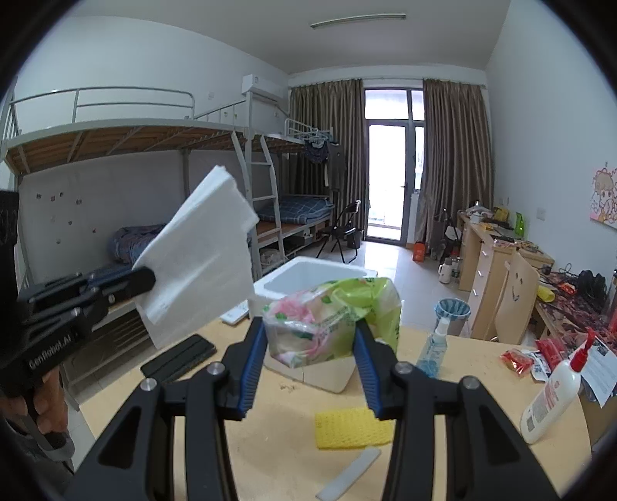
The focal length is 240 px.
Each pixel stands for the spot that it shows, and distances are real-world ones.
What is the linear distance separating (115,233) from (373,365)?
7.596 ft

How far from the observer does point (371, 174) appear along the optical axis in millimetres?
3560

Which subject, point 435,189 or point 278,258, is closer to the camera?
point 278,258

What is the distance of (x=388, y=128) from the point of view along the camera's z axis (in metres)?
3.191

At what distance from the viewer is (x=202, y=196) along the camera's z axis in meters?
0.149

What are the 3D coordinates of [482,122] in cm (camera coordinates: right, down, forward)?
(250.8, -202.8, 226.9)

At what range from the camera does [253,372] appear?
8.4cm

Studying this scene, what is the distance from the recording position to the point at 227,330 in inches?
19.90

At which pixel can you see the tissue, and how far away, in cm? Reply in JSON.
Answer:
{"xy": [201, 262], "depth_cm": 16.1}

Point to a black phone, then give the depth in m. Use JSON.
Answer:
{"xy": [179, 357], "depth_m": 0.393}

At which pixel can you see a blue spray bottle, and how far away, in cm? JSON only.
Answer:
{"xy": [434, 351], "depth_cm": 33.2}

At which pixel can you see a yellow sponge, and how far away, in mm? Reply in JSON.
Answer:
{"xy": [351, 428], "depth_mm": 269}

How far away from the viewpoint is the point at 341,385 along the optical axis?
0.339 m

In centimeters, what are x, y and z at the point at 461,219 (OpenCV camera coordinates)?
(203.4, -57.9, 265.9)

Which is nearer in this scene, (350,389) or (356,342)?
(356,342)

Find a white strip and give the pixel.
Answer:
[349, 478]

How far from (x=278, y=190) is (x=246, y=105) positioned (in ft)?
7.285

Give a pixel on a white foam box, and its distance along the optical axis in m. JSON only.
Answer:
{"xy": [309, 270], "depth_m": 0.476}

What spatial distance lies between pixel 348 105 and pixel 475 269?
301.6cm

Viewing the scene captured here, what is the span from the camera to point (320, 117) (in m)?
3.407

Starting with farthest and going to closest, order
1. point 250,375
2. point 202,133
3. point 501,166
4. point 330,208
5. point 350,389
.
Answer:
1. point 330,208
2. point 501,166
3. point 202,133
4. point 350,389
5. point 250,375

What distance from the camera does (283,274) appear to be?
42.9cm

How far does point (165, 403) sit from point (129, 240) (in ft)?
6.753
